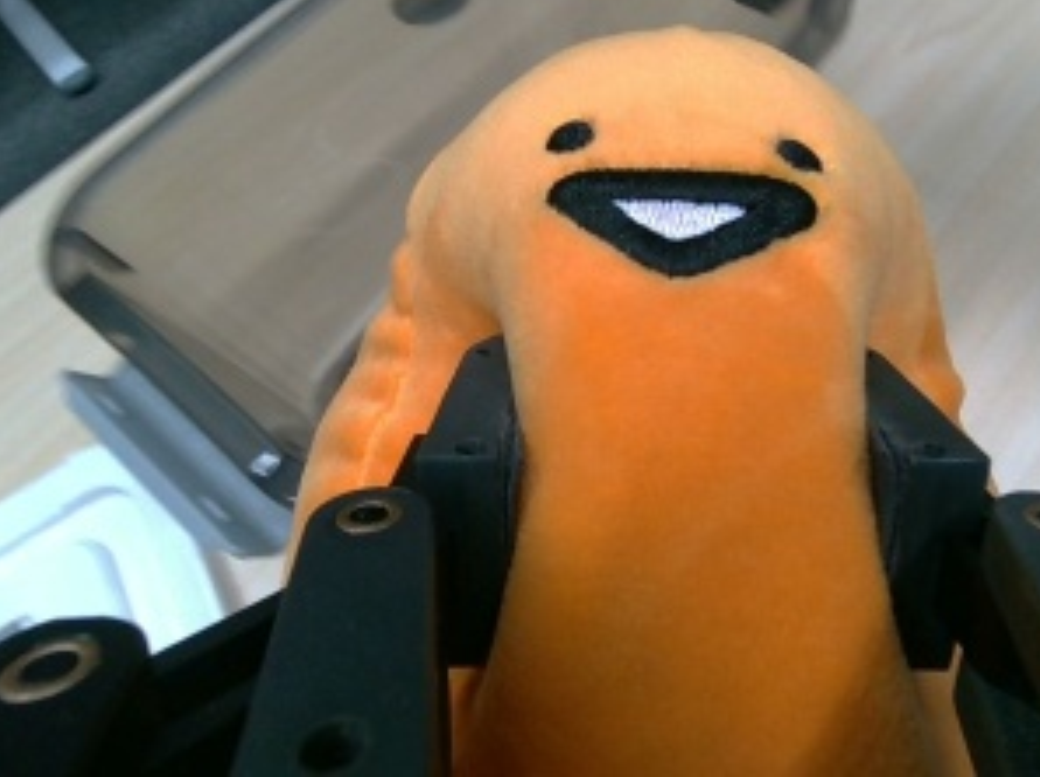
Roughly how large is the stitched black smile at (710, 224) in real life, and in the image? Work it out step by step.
Real span ≈ 2.8 cm
Edges: (583, 224), (810, 224)
Apparent span = 810 − 583 = 227 px
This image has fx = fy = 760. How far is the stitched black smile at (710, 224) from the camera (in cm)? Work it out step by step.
Depth = focal length × real span / apparent span = 760 × 2.8 / 227 = 9.4 cm
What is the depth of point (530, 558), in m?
0.077
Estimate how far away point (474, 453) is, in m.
0.080
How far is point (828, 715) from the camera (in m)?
0.071
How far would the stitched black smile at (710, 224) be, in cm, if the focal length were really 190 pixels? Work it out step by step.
Depth = focal length × real span / apparent span = 190 × 2.8 / 227 = 2.3 cm
